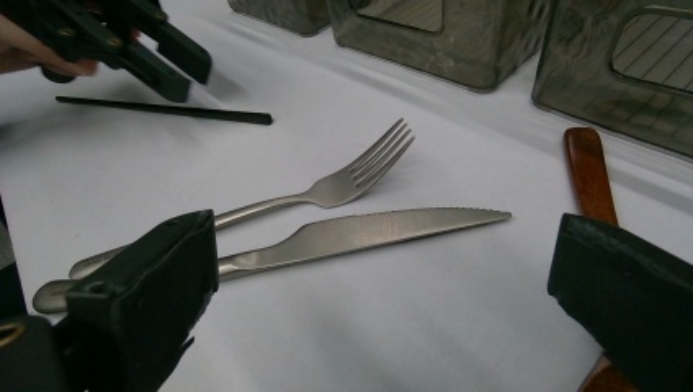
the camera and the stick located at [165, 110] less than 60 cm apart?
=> Yes
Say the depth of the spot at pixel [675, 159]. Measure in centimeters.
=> 16.5
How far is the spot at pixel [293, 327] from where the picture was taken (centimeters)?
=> 14.8
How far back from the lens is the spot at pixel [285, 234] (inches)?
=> 7.1
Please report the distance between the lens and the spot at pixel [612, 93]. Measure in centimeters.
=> 17.4
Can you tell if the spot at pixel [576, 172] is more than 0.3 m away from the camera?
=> No
